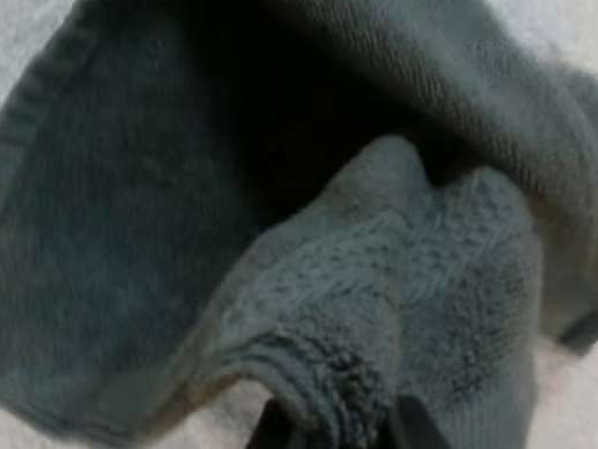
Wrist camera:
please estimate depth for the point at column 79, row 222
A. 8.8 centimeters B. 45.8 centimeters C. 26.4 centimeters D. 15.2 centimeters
C
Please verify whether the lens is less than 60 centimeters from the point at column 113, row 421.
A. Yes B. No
A
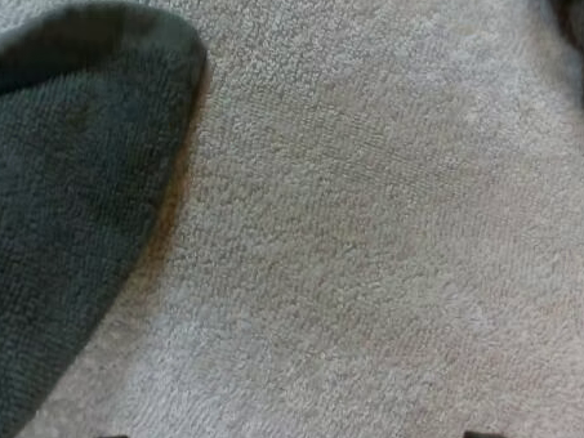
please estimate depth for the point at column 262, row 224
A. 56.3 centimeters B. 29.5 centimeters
B
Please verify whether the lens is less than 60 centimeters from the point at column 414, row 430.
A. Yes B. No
A
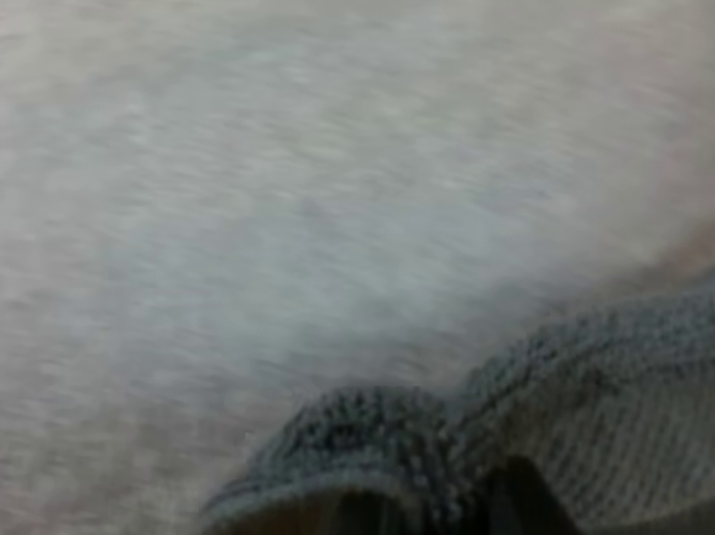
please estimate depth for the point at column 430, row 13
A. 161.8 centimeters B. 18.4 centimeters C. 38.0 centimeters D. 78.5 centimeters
C
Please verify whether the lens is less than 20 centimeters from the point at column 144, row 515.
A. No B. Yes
A
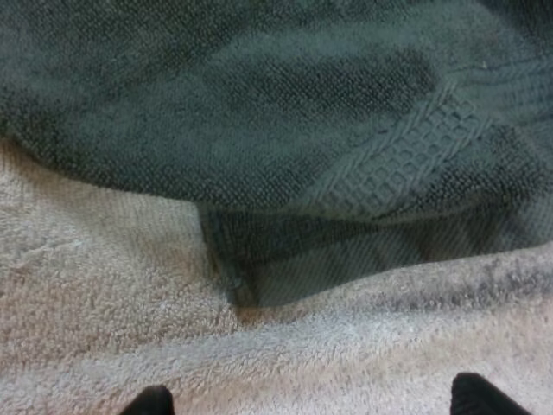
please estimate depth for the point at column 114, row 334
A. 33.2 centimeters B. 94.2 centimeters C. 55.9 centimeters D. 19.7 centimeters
D
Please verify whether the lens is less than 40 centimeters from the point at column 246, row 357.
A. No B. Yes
B
